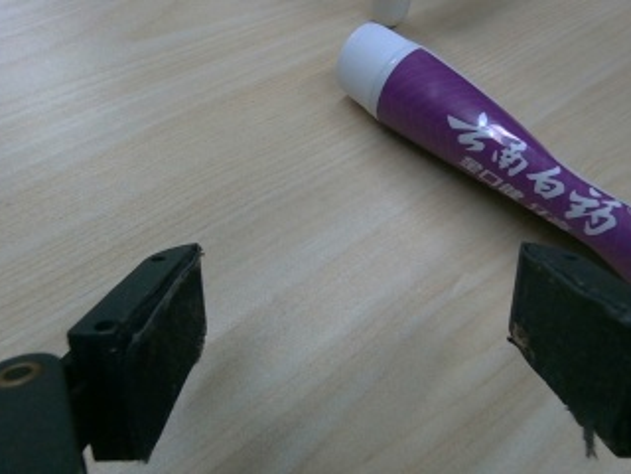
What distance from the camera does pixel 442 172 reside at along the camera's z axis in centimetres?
15.5

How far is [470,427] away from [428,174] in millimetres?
84

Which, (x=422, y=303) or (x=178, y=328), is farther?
(x=422, y=303)

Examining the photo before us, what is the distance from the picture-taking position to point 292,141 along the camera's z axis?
15.8 cm

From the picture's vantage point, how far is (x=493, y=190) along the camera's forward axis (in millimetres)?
152

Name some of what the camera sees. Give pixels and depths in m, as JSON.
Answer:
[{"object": "tube", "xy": [519, 182], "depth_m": 0.128}]

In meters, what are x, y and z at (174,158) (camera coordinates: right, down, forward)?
(-0.049, -0.027, 0.151)

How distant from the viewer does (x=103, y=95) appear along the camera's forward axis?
0.164 m

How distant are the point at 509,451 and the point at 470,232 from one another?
0.066 m

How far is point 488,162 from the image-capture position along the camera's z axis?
133mm

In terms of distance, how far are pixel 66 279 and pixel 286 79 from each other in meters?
0.109

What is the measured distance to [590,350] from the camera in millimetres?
69

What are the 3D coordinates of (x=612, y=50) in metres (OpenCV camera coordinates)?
(0.141, -0.089, 0.198)

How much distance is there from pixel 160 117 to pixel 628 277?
0.164 metres

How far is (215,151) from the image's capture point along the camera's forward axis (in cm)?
15.4

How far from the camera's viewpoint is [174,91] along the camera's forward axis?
16.8 centimetres

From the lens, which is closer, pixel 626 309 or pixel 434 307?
pixel 626 309

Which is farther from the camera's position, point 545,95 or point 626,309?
point 545,95
